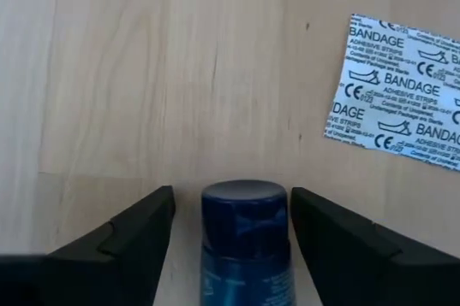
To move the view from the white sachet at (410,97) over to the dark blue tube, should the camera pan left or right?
Left.
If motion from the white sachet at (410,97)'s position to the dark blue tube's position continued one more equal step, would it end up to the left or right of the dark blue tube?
Left.
